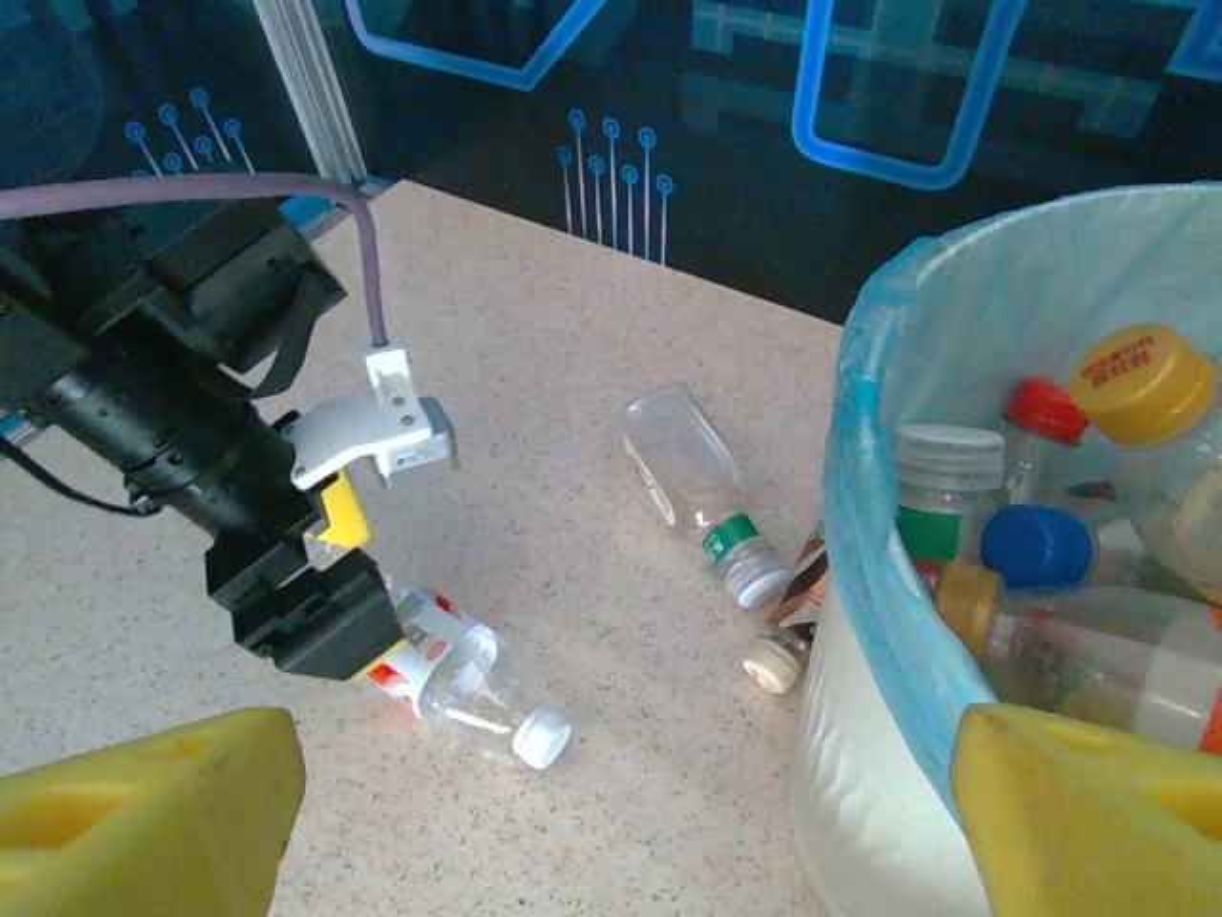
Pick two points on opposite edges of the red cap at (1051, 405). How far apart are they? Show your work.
Physical size ≈ 2.1 cm
Edges: (1039, 435), (1059, 387)
Apparent size = √((1059 − 1039)² + (435 − 387)²) = 52 px
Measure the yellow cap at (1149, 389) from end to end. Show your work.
Physical size ≈ 3.2 cm
Edges: (1100, 341), (1187, 427)
Apparent size = √((1187 − 1100)² + (427 − 341)²) = 122 px
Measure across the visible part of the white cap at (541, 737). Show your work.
Physical size ≈ 3.3 cm
Edges: (524, 759), (561, 713)
Apparent size = √((561 − 524)² + (759 − 713)²) = 59 px
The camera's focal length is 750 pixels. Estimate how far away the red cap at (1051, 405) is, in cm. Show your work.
Depth = focal length × physical size / apparent size = 750 × 2.1 / 52 = 30.3 cm
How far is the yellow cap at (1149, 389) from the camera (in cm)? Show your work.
Depth = focal length × physical size / apparent size = 750 × 3.2 / 122 = 19.7 cm
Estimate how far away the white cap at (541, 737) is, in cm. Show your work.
Depth = focal length × physical size / apparent size = 750 × 3.3 / 59 = 41.9 cm
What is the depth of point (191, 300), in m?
0.289
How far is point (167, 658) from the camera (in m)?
0.493
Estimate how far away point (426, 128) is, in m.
0.786
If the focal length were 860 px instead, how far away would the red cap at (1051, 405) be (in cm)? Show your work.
Depth = focal length × physical size / apparent size = 860 × 2.1 / 52 = 34.7 cm
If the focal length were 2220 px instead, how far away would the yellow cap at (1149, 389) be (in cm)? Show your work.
Depth = focal length × physical size / apparent size = 2220 × 3.2 / 122 = 58.2 cm
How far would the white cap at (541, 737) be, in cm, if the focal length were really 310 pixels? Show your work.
Depth = focal length × physical size / apparent size = 310 × 3.3 / 59 = 17.3 cm
